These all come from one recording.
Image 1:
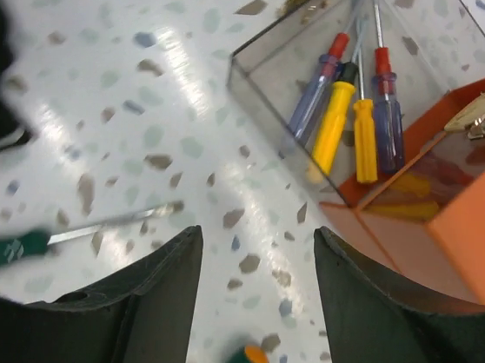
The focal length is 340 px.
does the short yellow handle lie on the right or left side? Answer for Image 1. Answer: right
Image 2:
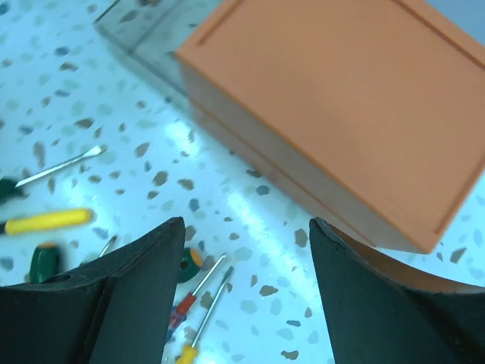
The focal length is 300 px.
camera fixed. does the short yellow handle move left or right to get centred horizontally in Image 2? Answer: right
